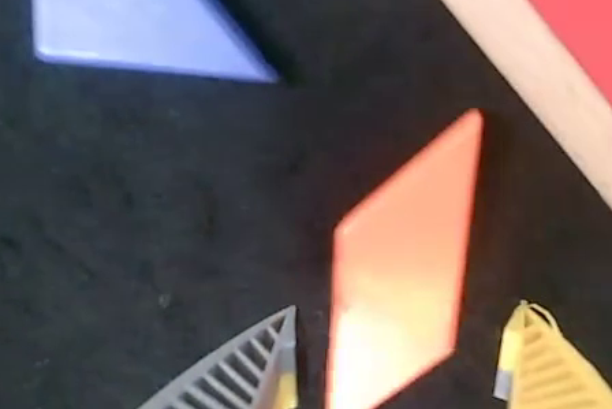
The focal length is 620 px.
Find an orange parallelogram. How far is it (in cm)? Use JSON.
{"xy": [405, 270], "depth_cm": 12.4}
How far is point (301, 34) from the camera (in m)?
0.120
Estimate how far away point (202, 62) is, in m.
0.118
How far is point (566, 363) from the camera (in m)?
0.106
